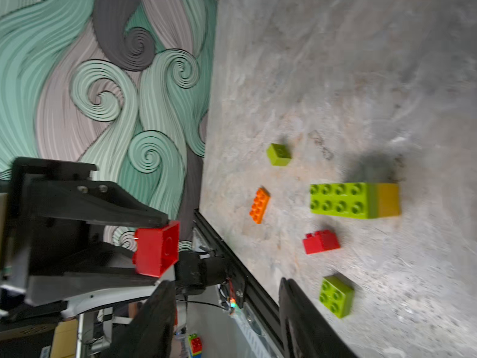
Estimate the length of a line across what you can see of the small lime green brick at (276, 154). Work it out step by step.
True size ~ 3.8 cm
Edge pixels: (267, 154), (290, 154)
Size in pixels = 290 - 267 = 23 px
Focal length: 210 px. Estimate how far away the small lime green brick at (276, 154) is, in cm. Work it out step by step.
Depth = focal length * true size / size in pixels = 210 * 3.8 / 23 = 34.7 cm
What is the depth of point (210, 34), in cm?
73.6
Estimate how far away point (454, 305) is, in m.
0.172
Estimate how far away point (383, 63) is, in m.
0.222
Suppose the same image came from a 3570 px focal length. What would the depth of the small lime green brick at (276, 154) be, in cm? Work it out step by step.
Depth = focal length * true size / size in pixels = 3570 * 3.8 / 23 = 589.8 cm
